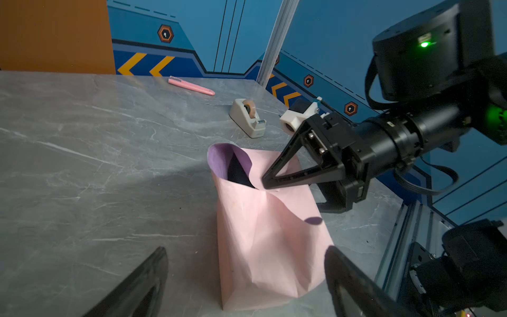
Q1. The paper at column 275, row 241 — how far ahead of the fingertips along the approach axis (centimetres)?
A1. Depth-wise, along the approach, the paper at column 275, row 241 lies in front of the fingers by 4.6 cm.

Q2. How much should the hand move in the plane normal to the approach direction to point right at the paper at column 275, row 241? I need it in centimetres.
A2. To center the paper at column 275, row 241 on the tool axis, the gripper moves 2.6 cm right and 4.5 cm down.

